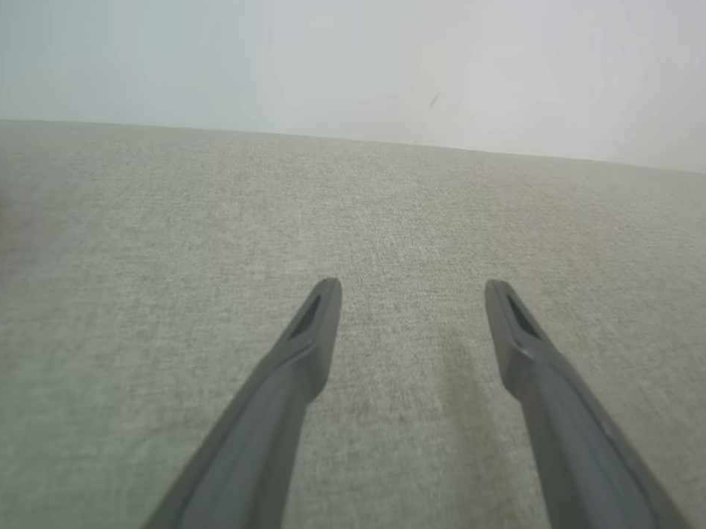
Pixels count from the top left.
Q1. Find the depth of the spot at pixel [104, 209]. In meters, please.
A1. 0.161 m

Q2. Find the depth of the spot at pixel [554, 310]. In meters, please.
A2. 0.134 m

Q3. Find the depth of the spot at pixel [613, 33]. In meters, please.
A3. 0.443 m

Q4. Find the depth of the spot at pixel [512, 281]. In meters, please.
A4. 0.145 m

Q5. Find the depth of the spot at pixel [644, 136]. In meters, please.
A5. 0.544 m

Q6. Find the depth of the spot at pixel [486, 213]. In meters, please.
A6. 0.193 m

